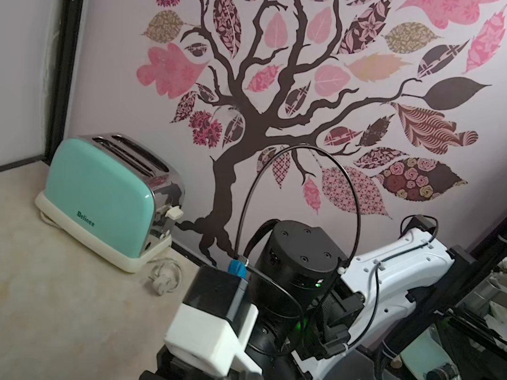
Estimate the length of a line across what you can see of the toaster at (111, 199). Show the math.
Real size ≈ 24.1 cm
Opposite edges: (84, 244), (144, 147)
Size in pixels = √((144 - 84)² + (244 - 147)²) = 114 px
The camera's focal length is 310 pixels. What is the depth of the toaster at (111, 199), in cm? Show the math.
Distance = focal length × real size / size in pixels = 310 × 24.1 / 114 = 65.5 cm
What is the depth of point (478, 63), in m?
0.538
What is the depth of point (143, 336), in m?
0.587
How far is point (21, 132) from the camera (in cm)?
81.9
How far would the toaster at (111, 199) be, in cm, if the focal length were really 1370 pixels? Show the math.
Distance = focal length × real size / size in pixels = 1370 × 24.1 / 114 = 289.6 cm
